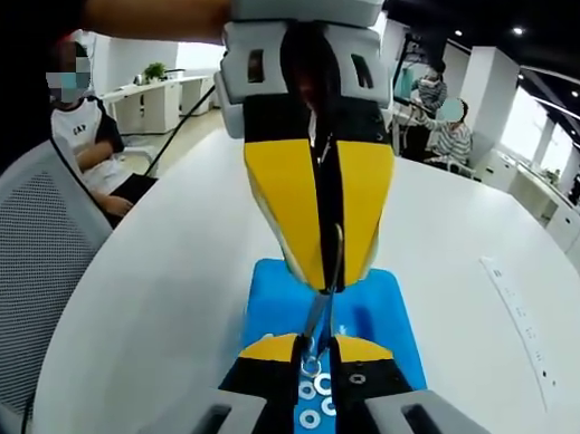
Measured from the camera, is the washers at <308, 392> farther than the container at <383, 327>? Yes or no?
No.
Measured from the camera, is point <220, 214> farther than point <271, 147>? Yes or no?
Yes.
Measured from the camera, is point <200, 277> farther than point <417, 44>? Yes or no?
No.
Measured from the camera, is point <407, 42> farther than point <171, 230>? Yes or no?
Yes.
